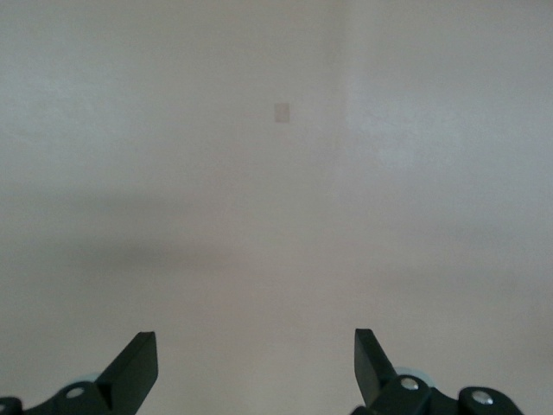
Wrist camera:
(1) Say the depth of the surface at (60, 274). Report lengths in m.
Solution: 0.54 m.
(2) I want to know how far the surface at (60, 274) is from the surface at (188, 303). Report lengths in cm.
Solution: I'd say 21 cm.
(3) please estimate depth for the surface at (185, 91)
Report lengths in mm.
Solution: Somewhere near 498 mm.
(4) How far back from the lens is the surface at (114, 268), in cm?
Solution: The camera is 54 cm from the surface at (114, 268).
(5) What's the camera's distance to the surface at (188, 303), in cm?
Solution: The camera is 56 cm from the surface at (188, 303).
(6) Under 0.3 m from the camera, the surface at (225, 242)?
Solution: no
